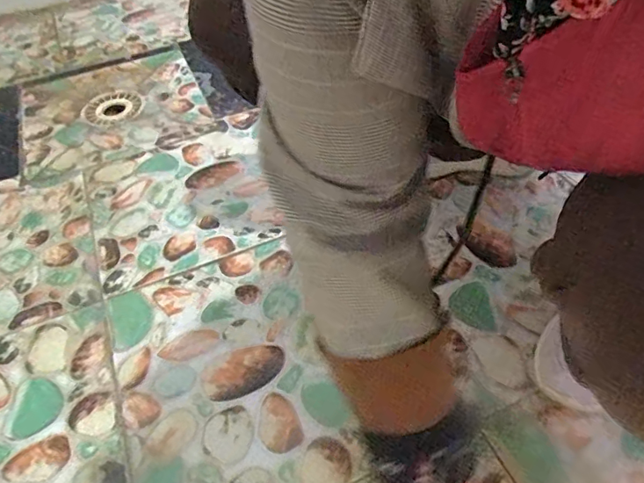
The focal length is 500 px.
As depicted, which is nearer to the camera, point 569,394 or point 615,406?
point 615,406

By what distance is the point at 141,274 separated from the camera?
600mm

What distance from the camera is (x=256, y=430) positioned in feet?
1.499

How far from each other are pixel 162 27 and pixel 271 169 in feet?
2.980

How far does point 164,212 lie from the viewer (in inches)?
26.44

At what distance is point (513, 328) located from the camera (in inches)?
20.26

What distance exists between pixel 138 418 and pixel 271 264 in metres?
0.216

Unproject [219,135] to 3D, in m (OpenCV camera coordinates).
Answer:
(-0.162, -0.167, 0.783)

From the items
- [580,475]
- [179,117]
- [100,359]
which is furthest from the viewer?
[179,117]

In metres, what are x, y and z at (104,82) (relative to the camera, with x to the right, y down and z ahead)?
(-0.395, -0.289, 0.905)

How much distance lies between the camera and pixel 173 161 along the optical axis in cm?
74.4

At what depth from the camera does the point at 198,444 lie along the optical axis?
454 mm

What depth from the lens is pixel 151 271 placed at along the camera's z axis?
60.0 cm

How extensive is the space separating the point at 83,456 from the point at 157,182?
38.5 centimetres

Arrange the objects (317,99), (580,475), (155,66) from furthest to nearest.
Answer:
1. (155,66)
2. (580,475)
3. (317,99)

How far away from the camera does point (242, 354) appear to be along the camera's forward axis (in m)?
0.515

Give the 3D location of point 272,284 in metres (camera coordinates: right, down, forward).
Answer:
(-0.057, 0.049, 0.572)

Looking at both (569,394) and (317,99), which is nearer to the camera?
(317,99)

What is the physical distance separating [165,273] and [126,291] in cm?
4.8

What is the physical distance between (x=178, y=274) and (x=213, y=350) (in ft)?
0.399

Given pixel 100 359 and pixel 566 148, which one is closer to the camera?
pixel 566 148

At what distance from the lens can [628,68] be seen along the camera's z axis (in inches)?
6.27

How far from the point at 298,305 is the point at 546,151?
375 millimetres
